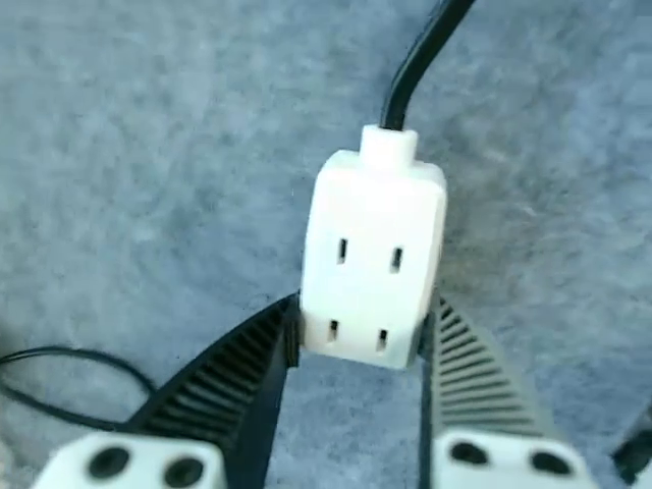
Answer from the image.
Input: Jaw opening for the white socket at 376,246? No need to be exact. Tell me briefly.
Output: About 0.03m, judging by the image.
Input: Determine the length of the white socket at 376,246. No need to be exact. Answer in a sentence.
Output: I'd put the white socket at 376,246 at 0.06m.
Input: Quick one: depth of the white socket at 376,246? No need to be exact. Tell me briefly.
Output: Somewhere near 0.11m.
